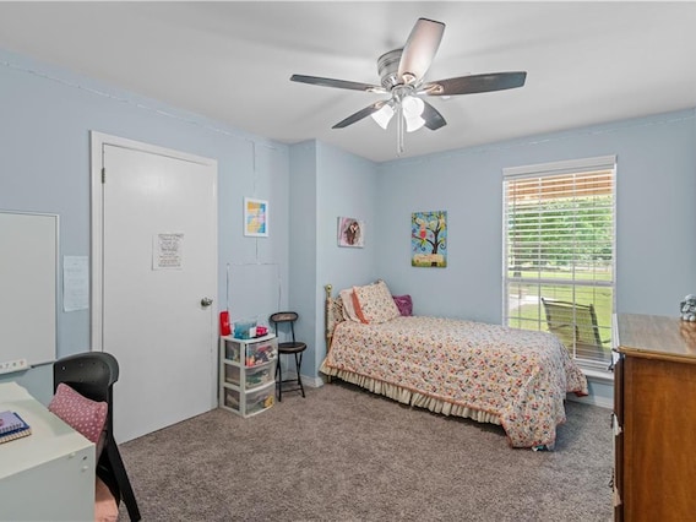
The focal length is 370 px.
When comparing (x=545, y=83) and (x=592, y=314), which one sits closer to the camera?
(x=545, y=83)

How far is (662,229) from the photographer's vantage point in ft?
9.98

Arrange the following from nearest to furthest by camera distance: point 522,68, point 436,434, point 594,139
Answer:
point 522,68 < point 436,434 < point 594,139

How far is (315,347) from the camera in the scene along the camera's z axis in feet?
12.5

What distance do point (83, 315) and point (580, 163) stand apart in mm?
4169

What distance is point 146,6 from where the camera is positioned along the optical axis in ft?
5.79

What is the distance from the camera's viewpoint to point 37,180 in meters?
2.30

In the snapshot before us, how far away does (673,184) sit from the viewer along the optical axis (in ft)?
9.82

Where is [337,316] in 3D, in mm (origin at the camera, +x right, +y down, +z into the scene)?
(-108, 591, 3945)

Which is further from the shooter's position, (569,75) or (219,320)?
(219,320)

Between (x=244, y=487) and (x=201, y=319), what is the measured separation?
145 centimetres

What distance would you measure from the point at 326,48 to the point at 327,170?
6.15ft

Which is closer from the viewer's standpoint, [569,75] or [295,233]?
[569,75]

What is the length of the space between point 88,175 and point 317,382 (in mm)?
2655

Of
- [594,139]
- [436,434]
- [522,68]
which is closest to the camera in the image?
[522,68]

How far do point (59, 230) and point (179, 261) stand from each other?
0.80m

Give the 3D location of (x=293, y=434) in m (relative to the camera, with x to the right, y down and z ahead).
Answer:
(-0.41, 1.30, 2.80)

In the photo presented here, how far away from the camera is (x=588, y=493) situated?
2085mm

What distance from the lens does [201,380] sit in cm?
318

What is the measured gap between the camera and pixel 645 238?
311cm

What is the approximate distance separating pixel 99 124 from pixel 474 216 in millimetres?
3404

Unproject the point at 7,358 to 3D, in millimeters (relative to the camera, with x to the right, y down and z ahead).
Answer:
(-1957, 561, 2172)

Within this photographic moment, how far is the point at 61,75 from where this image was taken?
93.8 inches
